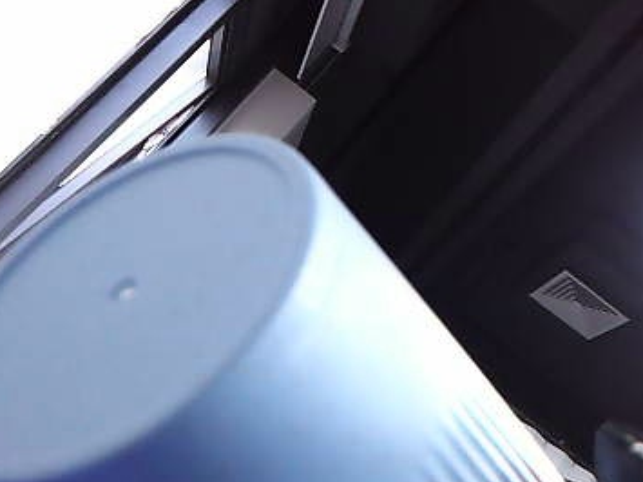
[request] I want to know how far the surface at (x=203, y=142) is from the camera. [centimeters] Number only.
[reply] 11.3
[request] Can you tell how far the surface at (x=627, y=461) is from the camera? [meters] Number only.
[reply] 0.110
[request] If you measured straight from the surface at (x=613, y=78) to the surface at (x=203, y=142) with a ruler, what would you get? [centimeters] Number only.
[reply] 240.0
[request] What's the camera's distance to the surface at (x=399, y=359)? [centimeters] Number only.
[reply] 9.5
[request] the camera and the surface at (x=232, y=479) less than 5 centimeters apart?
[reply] no
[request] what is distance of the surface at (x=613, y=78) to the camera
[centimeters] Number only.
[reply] 232.4
